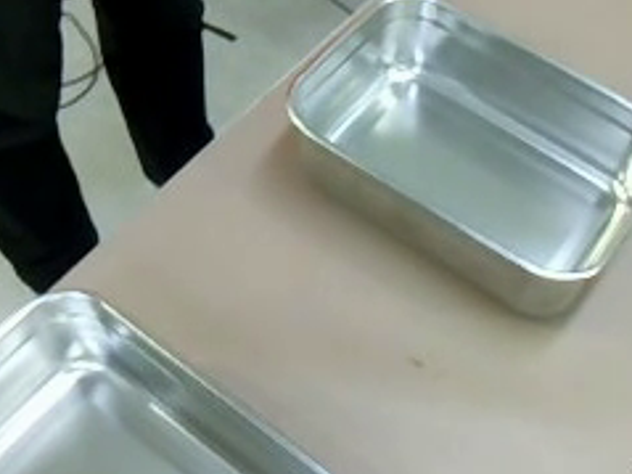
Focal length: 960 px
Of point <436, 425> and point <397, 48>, point <397, 48> is higher.
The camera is 42.4 cm above the table.
